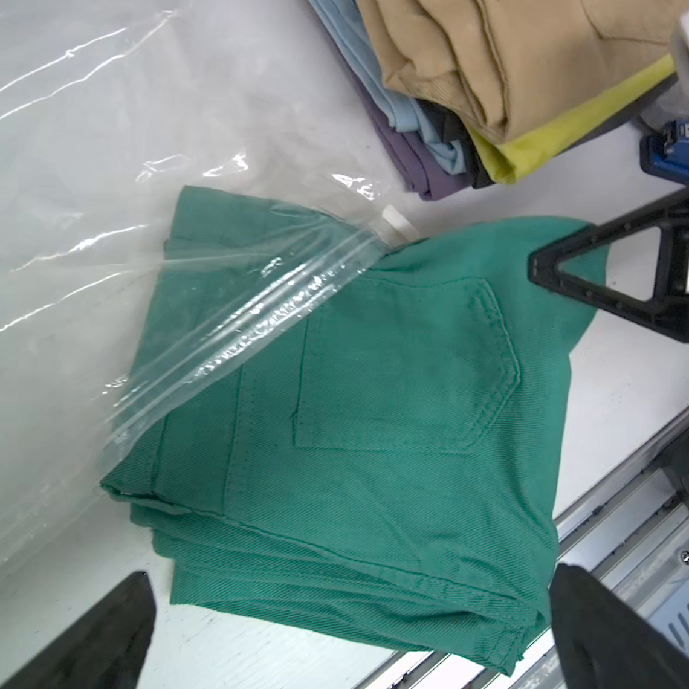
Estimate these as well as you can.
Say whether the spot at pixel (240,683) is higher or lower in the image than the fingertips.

The spot at pixel (240,683) is lower in the image.

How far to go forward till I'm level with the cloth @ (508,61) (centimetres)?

Around 22.1 cm to go.

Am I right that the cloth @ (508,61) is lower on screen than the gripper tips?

No.

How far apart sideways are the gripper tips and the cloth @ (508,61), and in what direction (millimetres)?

Something like 87 mm right.

